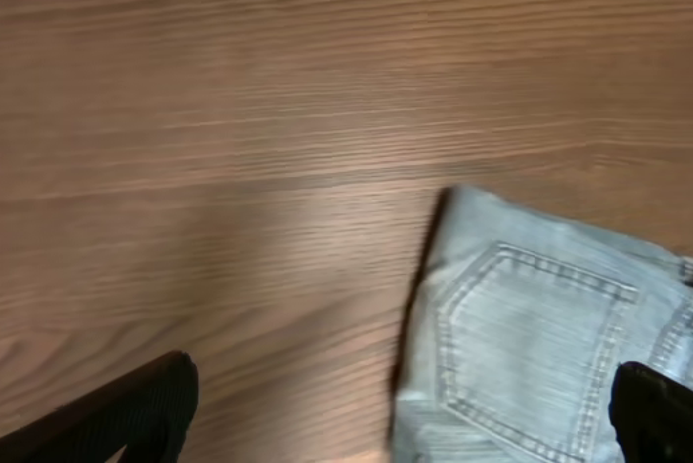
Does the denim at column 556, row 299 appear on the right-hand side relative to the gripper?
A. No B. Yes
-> B
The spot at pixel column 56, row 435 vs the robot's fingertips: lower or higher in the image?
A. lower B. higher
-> A
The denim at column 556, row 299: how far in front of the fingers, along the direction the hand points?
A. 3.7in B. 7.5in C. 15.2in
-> B
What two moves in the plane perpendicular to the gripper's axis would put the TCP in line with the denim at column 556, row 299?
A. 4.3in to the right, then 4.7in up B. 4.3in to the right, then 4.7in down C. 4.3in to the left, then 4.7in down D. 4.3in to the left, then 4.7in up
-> B
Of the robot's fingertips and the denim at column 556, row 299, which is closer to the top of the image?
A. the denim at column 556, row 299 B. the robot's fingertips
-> A
